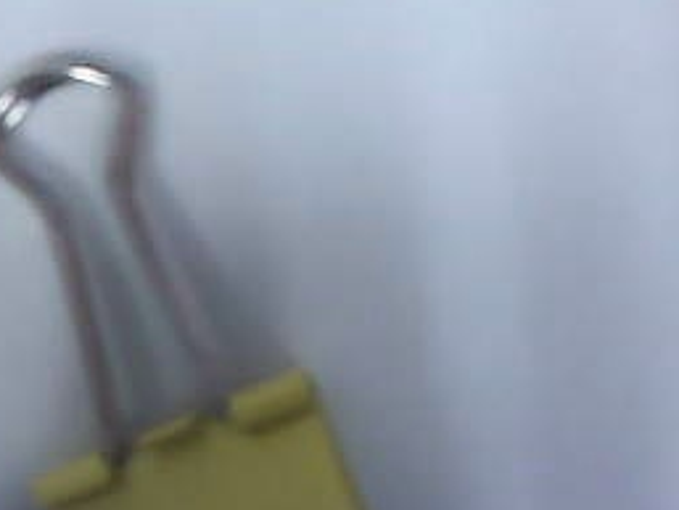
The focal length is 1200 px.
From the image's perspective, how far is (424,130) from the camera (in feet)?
0.321

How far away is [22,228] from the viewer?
0.322ft

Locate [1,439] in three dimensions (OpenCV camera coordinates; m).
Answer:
(-0.028, 0.016, 0.100)

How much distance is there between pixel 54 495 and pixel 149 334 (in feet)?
0.050

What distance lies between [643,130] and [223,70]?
1.34 inches

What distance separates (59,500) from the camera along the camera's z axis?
99mm

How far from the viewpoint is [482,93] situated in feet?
0.320

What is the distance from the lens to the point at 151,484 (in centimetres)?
9.9

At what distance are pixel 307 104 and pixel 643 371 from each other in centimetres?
3.5

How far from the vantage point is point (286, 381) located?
3.91 inches

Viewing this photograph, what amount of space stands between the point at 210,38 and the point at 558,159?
3.0cm

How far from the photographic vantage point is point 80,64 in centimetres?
9.7

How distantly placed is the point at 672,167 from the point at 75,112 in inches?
1.91

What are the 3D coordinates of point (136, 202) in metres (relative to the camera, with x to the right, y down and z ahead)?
(-0.017, -0.004, 0.098)

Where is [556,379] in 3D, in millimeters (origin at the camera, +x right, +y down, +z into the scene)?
(17, 10, 100)

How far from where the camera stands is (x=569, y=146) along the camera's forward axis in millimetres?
98

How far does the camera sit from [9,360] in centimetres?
10.0
